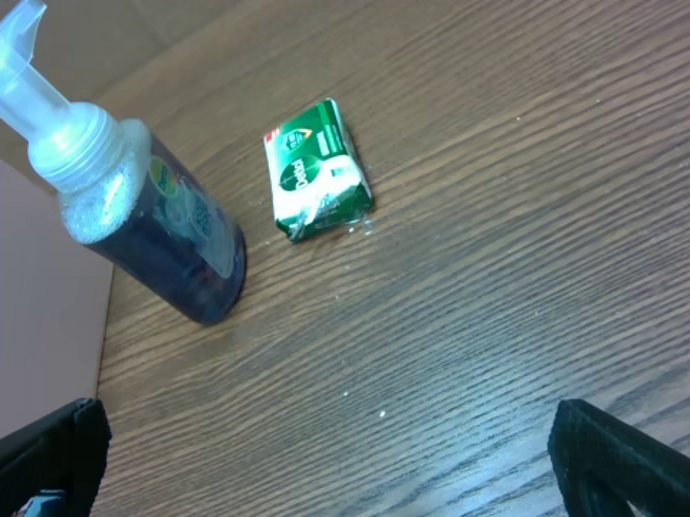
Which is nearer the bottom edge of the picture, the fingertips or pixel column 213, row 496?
pixel column 213, row 496
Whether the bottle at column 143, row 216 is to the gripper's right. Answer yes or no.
no
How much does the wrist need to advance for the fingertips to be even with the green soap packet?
0.184 meters
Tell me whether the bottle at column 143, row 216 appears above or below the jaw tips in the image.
above
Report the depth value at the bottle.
0.221 meters
